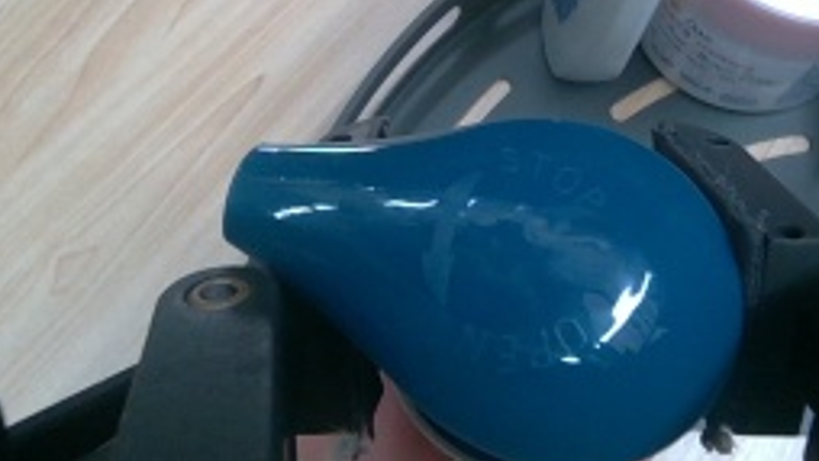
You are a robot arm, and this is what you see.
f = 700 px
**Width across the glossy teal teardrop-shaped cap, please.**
4.6cm

